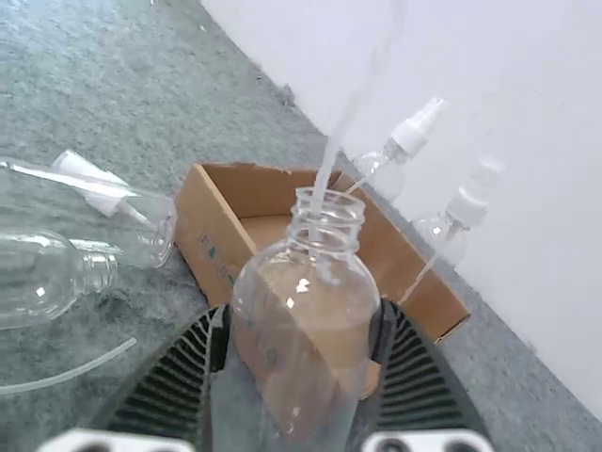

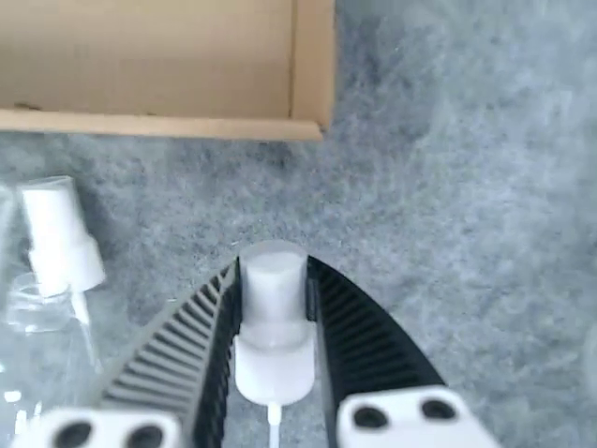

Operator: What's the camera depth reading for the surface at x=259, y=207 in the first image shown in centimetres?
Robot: 33
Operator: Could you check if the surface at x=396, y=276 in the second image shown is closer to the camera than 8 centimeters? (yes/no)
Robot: No.
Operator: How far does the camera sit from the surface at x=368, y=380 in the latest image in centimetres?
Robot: 9
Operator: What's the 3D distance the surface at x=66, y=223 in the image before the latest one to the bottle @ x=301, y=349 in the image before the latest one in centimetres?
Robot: 19
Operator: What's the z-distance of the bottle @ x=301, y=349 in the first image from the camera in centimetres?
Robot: 11
